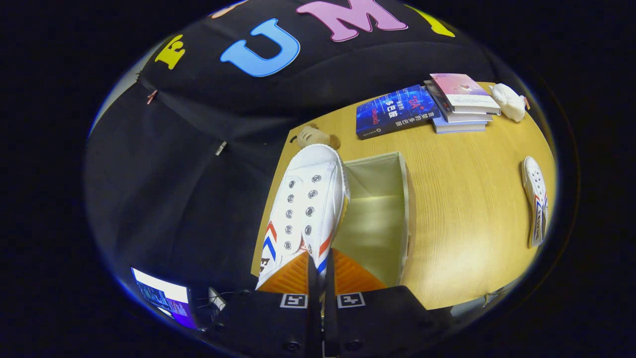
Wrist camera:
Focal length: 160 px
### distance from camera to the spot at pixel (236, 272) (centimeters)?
75.2

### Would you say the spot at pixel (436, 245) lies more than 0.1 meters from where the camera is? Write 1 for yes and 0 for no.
1

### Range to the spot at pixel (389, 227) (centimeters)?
32.4

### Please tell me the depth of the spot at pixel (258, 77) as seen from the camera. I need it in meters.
0.561

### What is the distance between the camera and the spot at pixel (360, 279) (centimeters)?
8.7

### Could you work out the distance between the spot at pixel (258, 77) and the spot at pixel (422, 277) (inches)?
39.1

